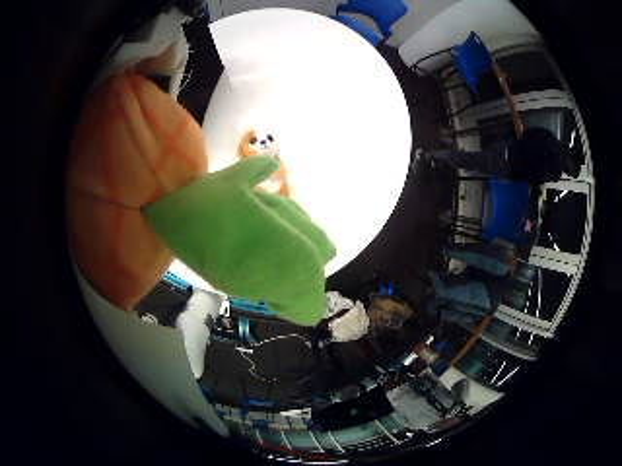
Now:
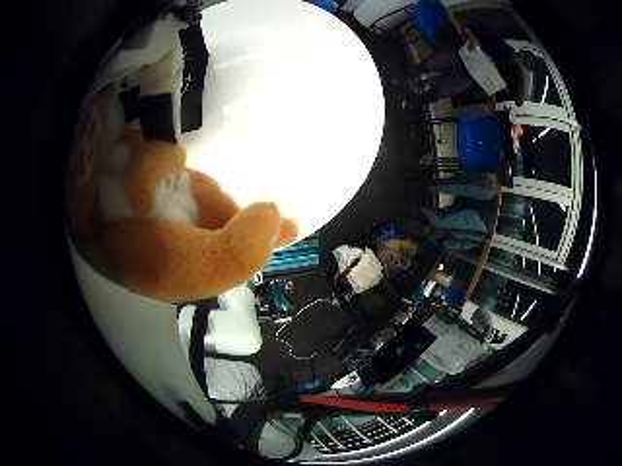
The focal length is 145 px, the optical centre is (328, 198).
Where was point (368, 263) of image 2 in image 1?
[355, 316]
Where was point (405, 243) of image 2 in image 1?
[400, 306]
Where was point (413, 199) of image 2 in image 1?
[422, 255]
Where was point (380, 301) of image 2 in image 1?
[359, 353]
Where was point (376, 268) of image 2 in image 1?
[361, 324]
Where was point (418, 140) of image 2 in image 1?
[442, 192]
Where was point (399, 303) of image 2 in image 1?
[372, 367]
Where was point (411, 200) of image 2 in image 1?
[420, 257]
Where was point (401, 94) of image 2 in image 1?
[432, 141]
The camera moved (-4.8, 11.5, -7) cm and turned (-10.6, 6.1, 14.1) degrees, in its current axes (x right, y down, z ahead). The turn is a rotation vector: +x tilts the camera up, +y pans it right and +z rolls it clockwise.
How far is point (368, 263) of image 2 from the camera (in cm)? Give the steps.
Match in image 1: (355, 316)
Lens distortion: too large to triangulate
Estimated depth ≈ 118.2 cm
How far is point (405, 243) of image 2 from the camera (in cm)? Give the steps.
Match in image 1: (400, 306)
Lens distortion: too large to triangulate
Estimated depth ≈ 107.3 cm
